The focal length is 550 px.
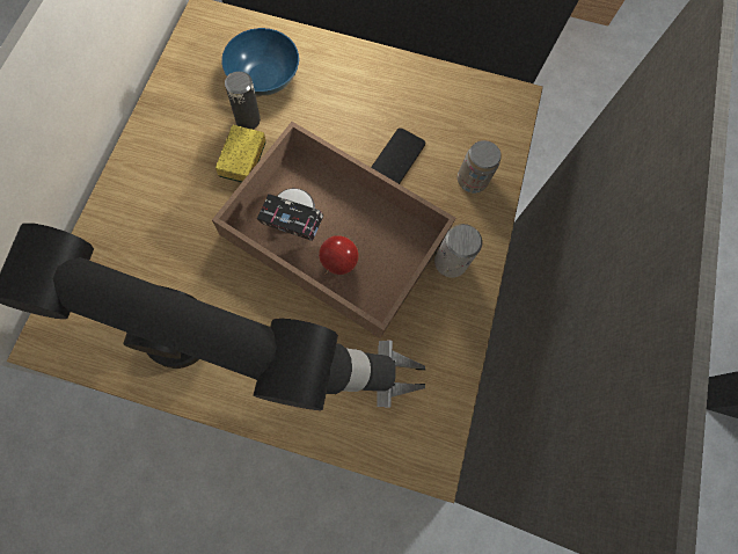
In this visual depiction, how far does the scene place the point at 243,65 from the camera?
3.911 ft

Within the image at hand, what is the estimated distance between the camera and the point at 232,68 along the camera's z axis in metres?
1.168

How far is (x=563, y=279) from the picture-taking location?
1208 millimetres

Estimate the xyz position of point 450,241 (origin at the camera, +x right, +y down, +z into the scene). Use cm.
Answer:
(14.3, -6.3, 97.3)

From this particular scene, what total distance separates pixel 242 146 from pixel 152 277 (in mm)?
319

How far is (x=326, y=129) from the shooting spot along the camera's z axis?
116.7cm

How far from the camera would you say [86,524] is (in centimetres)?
168.1

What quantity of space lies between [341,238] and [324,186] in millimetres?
161

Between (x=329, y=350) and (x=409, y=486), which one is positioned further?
(x=409, y=486)

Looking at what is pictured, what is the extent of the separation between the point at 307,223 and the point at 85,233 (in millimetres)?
457

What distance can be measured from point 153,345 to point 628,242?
796 mm

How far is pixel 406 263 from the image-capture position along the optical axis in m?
1.082

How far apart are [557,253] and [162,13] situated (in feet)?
3.482

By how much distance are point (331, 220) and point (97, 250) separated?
46.5 cm

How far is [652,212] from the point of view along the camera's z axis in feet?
2.869

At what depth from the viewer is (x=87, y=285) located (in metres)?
0.674

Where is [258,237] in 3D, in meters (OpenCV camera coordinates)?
(-0.220, -0.080, 1.080)

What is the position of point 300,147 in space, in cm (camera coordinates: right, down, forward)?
(-14.5, -27.3, 114.0)

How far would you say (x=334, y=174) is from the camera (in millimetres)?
1132
